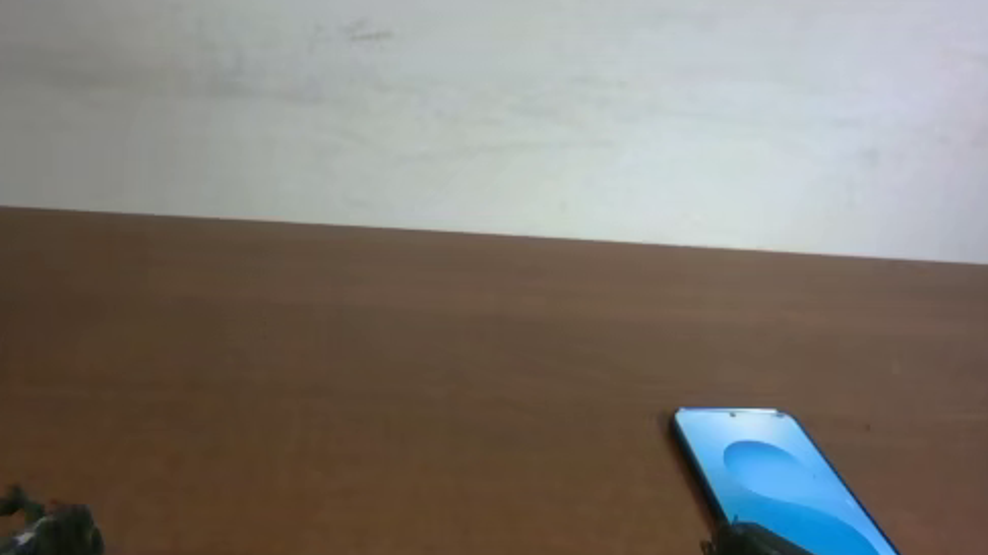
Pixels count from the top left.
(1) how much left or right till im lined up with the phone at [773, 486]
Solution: Right 188 millimetres
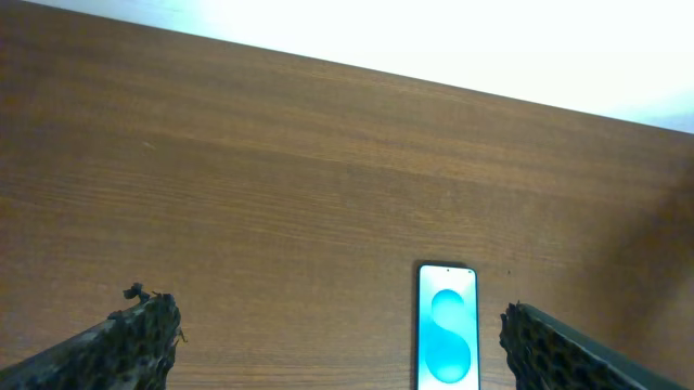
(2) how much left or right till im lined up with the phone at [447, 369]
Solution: Right 115 millimetres
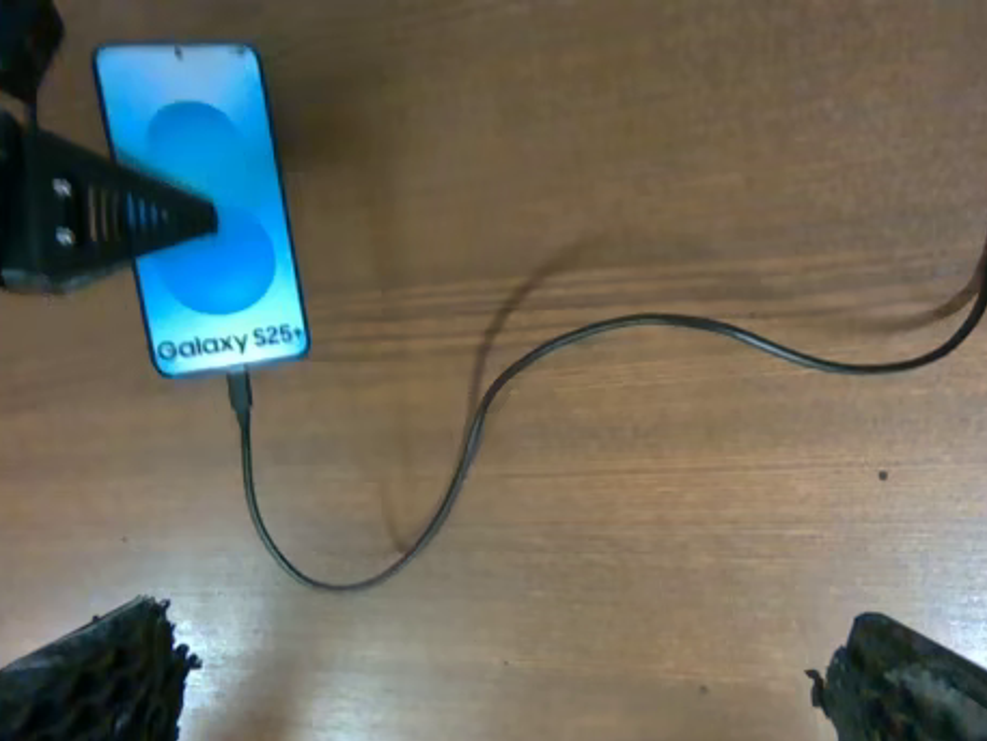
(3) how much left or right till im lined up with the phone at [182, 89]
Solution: Left 164 millimetres
